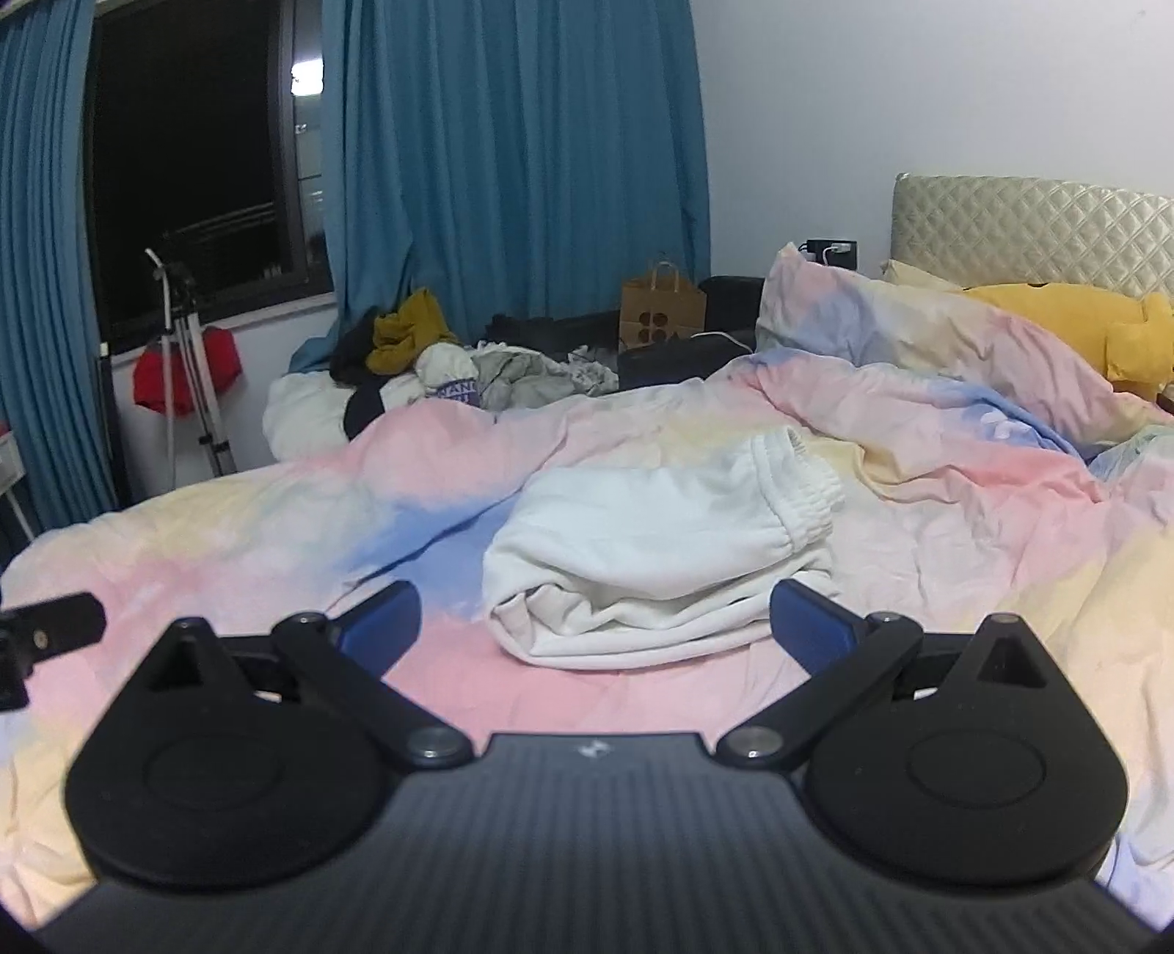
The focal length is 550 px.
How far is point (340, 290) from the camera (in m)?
1.48
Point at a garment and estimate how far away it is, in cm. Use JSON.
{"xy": [401, 336], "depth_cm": 140.2}
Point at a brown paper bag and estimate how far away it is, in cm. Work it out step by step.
Position in the image: (662, 306)
Opposite edges: (621, 310), (703, 293)
Apparent span = sqrt((703 - 621)**2 + (310 - 293)**2) = 84 px
Real span ~ 28.4 cm
Depth = focal length * real span / apparent span = 550 * 28.4 / 84 = 186.0 cm
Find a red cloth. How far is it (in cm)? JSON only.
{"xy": [218, 343], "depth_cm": 145.1}
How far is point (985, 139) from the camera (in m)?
0.93
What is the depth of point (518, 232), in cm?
177.4
